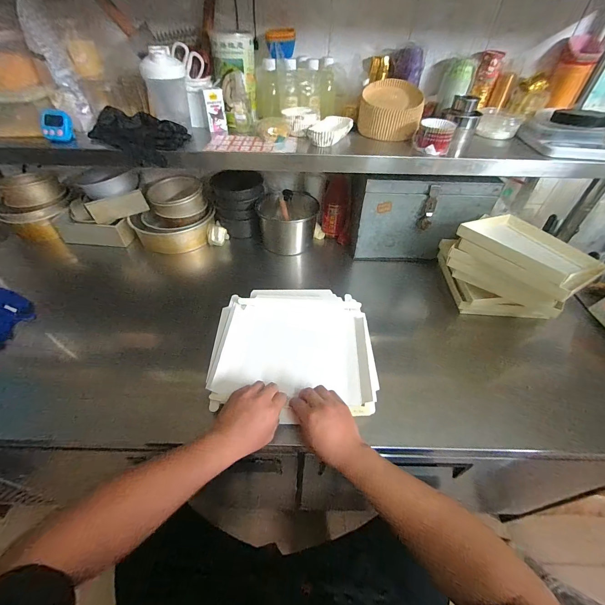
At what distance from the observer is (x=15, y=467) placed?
80.5 cm

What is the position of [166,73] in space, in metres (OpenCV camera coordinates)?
(-0.298, -0.500, 0.644)

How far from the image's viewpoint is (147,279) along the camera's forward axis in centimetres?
101.7

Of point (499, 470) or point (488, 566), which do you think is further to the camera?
point (499, 470)

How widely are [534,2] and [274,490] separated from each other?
1.58 meters

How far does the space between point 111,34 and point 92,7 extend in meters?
0.05

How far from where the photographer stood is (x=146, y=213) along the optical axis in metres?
0.93

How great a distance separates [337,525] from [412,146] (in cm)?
121.2

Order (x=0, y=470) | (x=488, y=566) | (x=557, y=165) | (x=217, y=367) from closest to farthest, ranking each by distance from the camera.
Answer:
(x=488, y=566) → (x=217, y=367) → (x=557, y=165) → (x=0, y=470)

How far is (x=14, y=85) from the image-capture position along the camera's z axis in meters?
0.66

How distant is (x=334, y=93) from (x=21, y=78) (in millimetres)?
722

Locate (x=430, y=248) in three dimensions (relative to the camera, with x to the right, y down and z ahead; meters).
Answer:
(0.376, -0.159, 0.869)

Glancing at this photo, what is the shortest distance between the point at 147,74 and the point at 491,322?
3.340 feet

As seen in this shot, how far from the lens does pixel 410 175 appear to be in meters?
0.71

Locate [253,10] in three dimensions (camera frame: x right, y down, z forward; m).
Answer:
(-0.115, -0.688, 0.693)

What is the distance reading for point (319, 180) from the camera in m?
0.90

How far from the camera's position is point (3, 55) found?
617 mm

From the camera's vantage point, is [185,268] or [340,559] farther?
[185,268]

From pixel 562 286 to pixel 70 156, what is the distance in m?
1.27

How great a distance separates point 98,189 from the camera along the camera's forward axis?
83.3 centimetres

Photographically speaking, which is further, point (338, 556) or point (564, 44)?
point (564, 44)

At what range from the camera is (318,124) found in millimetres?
711

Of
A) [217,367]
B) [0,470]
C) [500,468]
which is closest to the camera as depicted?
[217,367]
